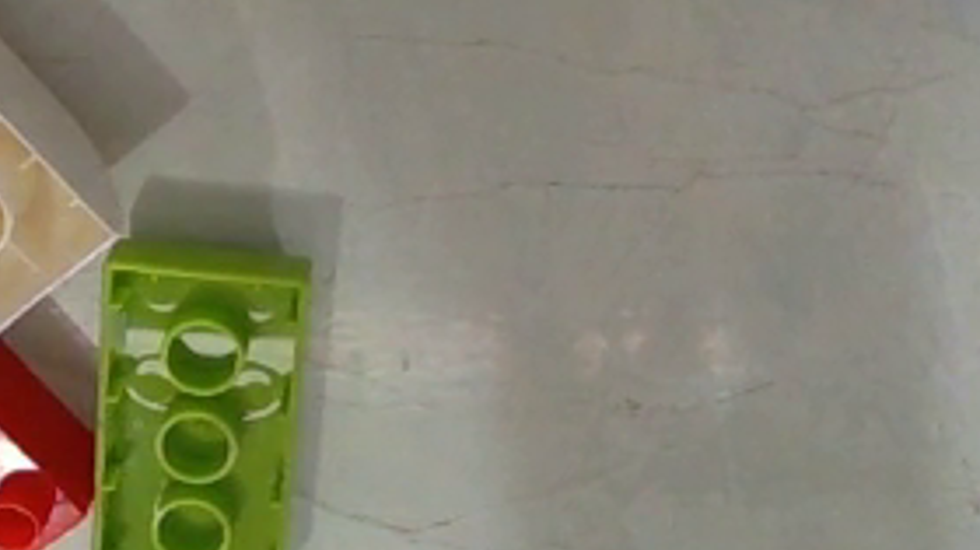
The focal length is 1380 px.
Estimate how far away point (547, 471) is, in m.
0.237
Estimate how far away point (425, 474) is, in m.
0.237
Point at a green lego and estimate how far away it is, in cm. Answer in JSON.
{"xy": [201, 324], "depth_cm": 21.4}
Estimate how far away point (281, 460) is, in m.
0.223
